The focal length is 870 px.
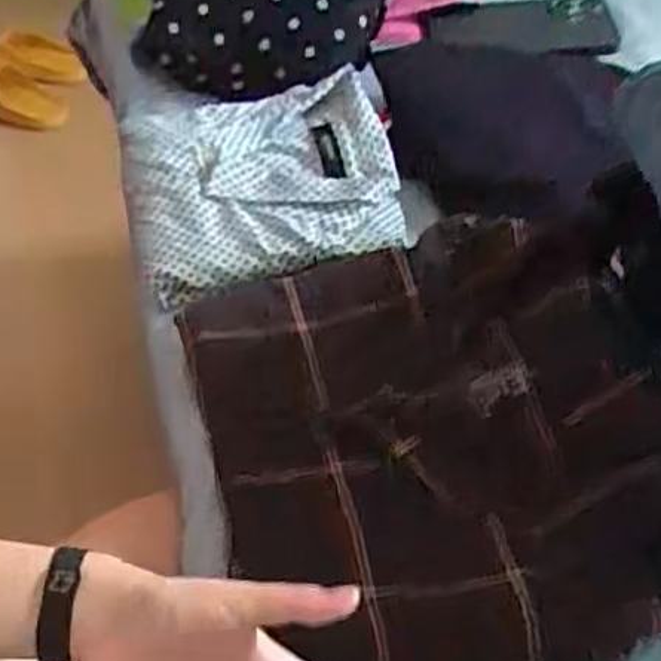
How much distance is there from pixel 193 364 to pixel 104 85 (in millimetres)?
719

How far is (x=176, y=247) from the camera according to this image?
25.21 inches

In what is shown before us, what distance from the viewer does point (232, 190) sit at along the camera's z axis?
67.2cm

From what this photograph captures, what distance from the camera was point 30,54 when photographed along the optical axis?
1.72 metres

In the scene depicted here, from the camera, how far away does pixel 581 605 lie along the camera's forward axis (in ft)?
1.54

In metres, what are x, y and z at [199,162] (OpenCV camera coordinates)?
(-0.102, -0.125, 0.683)

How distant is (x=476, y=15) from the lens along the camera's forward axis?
866mm

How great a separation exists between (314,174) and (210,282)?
0.12 m

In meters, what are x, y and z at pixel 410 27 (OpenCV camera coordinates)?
(0.068, -0.267, 0.850)

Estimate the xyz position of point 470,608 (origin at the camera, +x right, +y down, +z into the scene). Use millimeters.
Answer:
(76, 151, 463)

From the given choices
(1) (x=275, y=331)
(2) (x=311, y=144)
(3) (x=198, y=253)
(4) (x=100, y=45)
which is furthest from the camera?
(4) (x=100, y=45)

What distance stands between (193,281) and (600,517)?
319mm

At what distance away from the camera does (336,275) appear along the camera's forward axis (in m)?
0.60

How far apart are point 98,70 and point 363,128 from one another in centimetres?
56.4

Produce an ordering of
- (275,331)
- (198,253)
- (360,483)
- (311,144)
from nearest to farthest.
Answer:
1. (360,483)
2. (275,331)
3. (198,253)
4. (311,144)

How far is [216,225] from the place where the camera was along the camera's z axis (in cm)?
65.4

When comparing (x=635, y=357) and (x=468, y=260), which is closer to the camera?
(x=635, y=357)

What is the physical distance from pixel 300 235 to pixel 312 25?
0.25 metres

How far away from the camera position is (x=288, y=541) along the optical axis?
501mm

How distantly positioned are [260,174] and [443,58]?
0.734 feet

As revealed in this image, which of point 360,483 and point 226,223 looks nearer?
point 360,483

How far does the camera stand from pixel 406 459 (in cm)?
50.9

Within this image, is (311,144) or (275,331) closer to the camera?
(275,331)
